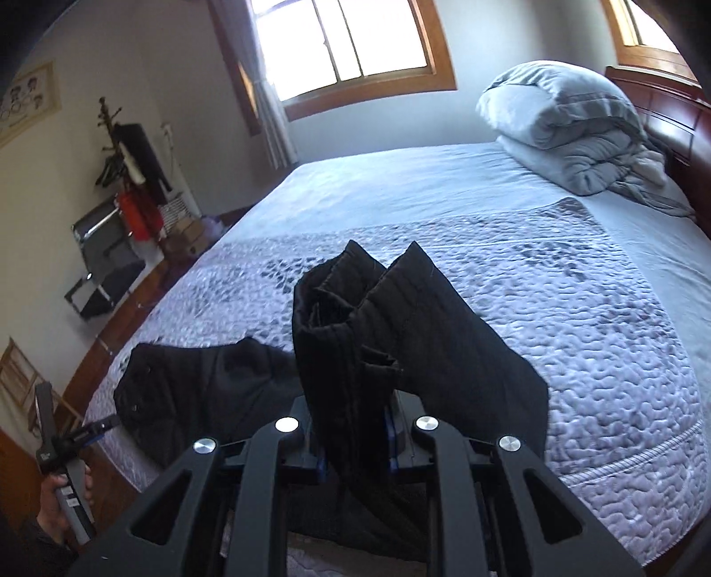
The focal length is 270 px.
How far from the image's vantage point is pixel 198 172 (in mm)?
2271

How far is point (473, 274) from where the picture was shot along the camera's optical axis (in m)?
0.492

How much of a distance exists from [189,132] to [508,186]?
2.804m

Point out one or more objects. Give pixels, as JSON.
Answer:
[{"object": "coat stand", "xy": [116, 147]}, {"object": "pants", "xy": [356, 320]}, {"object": "folded grey duvet", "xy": [573, 129]}]

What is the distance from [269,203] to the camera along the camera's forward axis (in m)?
1.178

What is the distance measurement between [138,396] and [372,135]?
2.176 metres

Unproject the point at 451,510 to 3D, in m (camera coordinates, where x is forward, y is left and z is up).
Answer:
(0.043, -0.020, -0.044)

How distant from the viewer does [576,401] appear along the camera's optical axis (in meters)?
0.245

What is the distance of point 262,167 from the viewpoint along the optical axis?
7.316 ft

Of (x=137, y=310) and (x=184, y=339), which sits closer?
(x=184, y=339)

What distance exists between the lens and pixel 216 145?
2.089 metres

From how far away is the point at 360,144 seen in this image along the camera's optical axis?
6.295ft

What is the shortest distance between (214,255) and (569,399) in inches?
41.50

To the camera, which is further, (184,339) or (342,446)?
(184,339)

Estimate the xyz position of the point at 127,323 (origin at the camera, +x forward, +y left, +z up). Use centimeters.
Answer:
(190.1, 214.3, -19.4)

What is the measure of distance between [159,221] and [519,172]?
2.568 m

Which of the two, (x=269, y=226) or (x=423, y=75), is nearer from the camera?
(x=269, y=226)

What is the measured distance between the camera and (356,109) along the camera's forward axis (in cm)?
174.5
